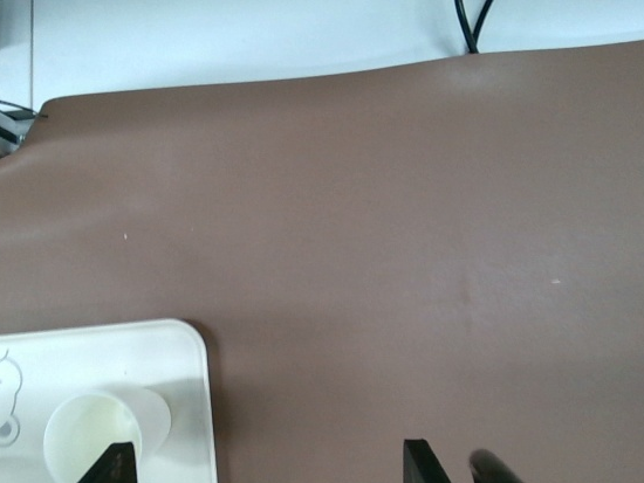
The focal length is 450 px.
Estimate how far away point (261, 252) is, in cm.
40.7
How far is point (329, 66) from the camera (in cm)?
42.0
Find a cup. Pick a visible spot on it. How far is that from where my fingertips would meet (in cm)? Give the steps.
Where the fingertips would meet: pixel (269, 447), depth ≈ 16.4 cm
Cup: pixel (94, 420), depth ≈ 37.9 cm
Ahead = object depth − fingertip depth = 37.9 − 16.4 = 21.5 cm
Right of the fingertips ≈ -16.2 cm
Down from the fingertips ≈ 5.6 cm
Straight-line distance = √(ahead² + right² + down²) = √(21.5² + (-16.2)² + 5.6²) = 27.5 cm
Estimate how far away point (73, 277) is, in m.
0.425
